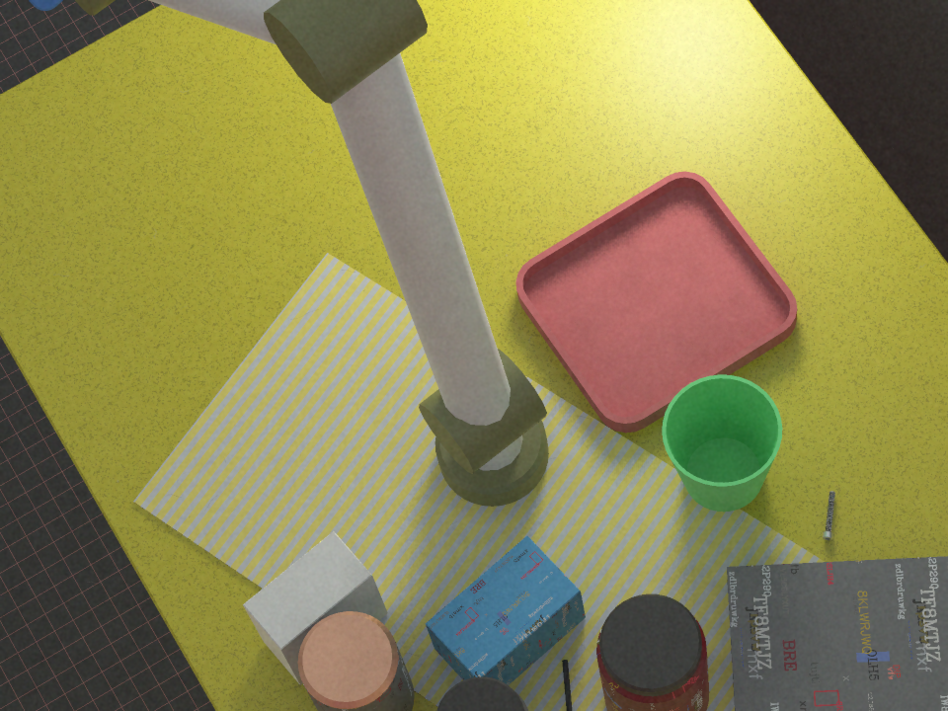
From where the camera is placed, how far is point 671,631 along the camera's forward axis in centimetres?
193.7

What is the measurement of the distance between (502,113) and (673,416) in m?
0.350

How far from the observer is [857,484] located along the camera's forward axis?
2.118 m

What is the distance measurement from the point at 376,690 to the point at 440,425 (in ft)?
0.675

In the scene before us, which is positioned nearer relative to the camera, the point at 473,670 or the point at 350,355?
the point at 473,670

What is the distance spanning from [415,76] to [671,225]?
0.852 ft

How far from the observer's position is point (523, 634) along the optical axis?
2024 millimetres

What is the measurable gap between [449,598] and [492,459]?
0.115m

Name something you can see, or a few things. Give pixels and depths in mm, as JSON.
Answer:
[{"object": "jar", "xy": [653, 657], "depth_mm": 1931}, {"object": "cup", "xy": [722, 439], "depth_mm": 2136}]

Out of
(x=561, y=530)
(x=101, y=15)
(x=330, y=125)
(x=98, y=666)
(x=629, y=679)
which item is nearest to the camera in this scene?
(x=629, y=679)

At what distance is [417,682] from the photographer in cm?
208.7

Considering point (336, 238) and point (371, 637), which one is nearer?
point (371, 637)

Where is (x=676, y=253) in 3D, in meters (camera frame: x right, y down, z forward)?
(0.165, -0.083, 2.206)

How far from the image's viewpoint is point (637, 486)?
2.132 meters

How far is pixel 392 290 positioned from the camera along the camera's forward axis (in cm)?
222.1

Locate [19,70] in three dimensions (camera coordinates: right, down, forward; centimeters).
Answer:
(-54.5, -34.1, 325.8)

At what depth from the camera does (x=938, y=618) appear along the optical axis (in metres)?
2.037

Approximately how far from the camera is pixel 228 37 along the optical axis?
2.329 m
